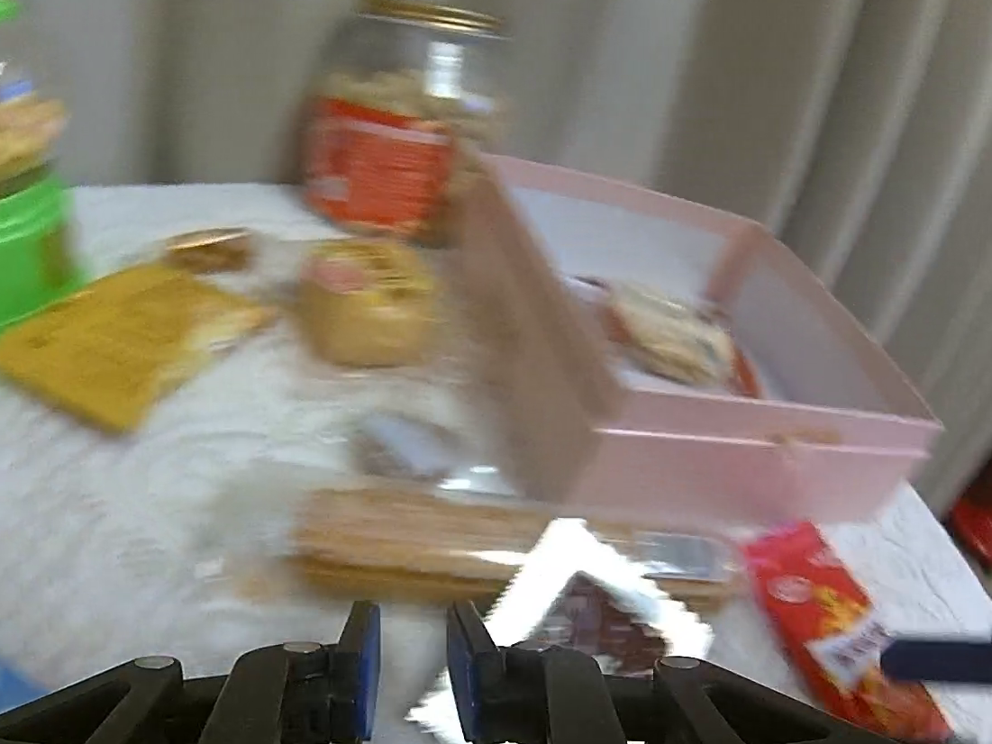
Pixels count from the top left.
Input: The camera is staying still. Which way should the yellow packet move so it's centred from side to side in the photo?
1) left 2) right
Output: 2
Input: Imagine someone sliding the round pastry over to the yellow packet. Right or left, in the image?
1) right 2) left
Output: 2
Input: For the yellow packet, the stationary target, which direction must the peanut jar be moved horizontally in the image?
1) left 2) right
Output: 1
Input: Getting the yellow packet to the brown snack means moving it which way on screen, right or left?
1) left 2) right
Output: 2
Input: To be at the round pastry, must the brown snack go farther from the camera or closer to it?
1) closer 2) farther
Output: 2
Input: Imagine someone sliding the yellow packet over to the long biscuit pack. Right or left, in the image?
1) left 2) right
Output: 2
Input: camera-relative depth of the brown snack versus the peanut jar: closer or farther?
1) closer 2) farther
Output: 1
